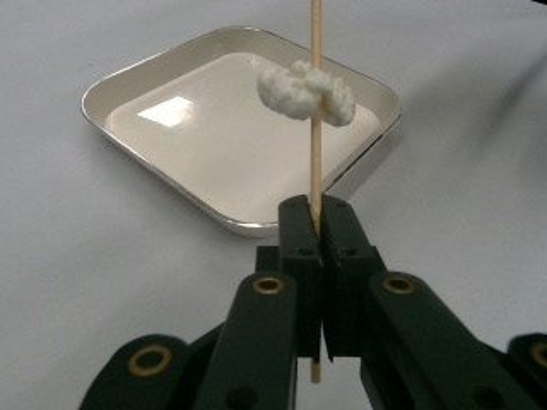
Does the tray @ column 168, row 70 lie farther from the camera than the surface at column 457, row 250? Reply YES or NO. YES
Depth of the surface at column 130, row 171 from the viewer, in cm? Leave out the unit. 20.0
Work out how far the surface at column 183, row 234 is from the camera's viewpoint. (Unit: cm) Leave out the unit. 17.7
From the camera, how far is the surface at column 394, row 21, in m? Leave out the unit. 0.356
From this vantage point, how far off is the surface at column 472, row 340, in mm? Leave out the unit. 55
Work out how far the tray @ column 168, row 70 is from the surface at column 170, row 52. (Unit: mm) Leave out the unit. 12
